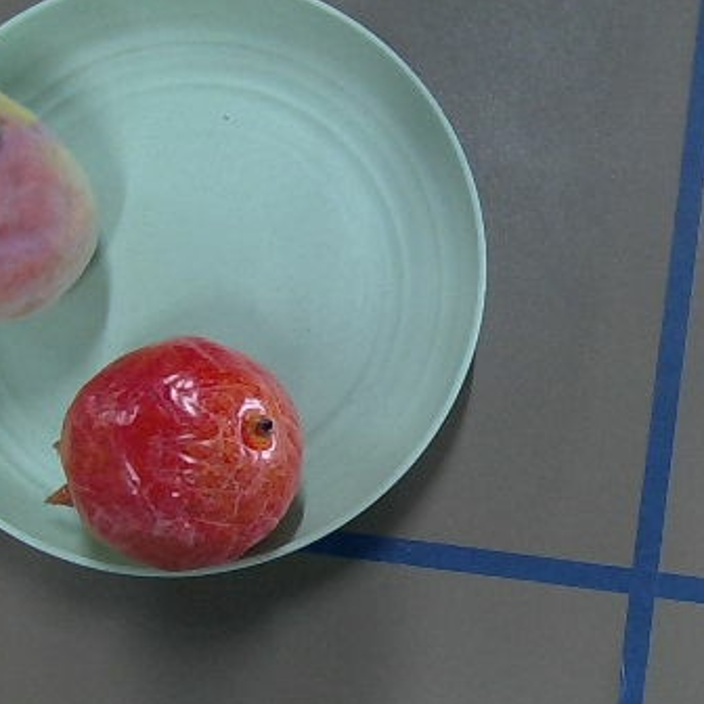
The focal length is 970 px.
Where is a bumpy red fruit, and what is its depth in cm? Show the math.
Pixel: (179, 455)
Endpoints: (83, 388), (282, 521)
Size in the image = √((282 − 83)² + (521 − 388)²) = 239 px
Actual size ≈ 7.8 cm
Depth = focal length × actual size ÷ size in the image = 970 × 7.8 ÷ 239 = 31.7 cm
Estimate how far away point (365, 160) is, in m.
0.39
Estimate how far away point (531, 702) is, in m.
0.38
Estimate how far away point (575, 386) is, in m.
0.39
